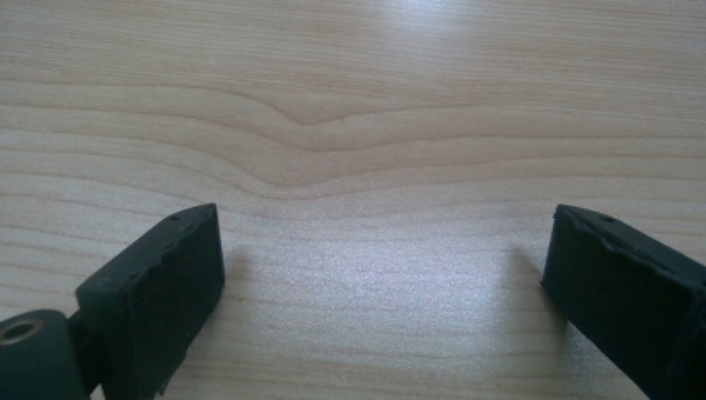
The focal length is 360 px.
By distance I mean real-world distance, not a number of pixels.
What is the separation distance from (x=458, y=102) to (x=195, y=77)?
0.096m

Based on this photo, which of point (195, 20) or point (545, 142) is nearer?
point (545, 142)

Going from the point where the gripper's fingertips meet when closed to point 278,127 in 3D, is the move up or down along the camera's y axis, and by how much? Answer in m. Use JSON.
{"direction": "up", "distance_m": 0.031}

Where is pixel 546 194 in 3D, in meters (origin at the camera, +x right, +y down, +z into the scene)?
(0.060, -0.002, 0.112)

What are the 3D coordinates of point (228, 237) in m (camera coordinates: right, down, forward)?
(-0.036, 0.011, 0.106)

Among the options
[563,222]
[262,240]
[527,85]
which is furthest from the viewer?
[527,85]

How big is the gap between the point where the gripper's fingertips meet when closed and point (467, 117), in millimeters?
48

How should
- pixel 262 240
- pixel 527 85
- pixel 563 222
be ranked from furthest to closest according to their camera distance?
1. pixel 527 85
2. pixel 262 240
3. pixel 563 222

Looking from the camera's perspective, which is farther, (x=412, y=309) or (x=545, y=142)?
(x=545, y=142)

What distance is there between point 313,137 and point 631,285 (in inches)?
3.62

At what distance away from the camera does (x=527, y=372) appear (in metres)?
0.088

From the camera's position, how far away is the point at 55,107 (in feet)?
0.416

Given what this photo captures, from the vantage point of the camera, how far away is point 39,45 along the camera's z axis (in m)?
0.140

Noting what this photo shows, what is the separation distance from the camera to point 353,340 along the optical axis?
9.2 cm

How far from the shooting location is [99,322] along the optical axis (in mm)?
54

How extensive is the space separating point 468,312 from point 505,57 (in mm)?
98

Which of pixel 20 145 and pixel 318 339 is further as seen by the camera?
pixel 20 145

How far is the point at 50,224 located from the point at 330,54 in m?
0.107

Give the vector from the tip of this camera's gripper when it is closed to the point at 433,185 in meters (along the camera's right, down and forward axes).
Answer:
(0.016, -0.011, 0.000)

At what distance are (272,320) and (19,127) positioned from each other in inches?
4.42

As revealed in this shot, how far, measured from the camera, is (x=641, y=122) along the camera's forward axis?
12.4 centimetres

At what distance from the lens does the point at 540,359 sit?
90 mm

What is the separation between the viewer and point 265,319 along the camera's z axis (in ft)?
0.312

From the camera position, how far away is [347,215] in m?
0.108

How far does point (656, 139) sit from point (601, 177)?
2.7 cm

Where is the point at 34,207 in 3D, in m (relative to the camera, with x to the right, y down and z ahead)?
(-0.097, 0.002, 0.109)

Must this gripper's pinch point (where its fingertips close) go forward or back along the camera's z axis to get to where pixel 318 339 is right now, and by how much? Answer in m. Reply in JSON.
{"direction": "back", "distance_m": 0.020}
